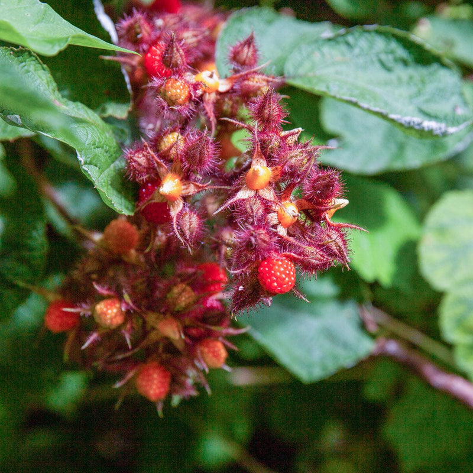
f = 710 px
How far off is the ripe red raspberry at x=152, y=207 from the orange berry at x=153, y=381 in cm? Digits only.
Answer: 5.2
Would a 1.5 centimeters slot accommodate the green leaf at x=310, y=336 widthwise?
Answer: no
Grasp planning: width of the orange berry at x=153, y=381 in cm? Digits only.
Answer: 1.1
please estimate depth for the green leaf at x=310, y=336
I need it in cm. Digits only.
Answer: 28.2
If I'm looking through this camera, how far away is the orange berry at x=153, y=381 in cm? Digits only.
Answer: 21.1
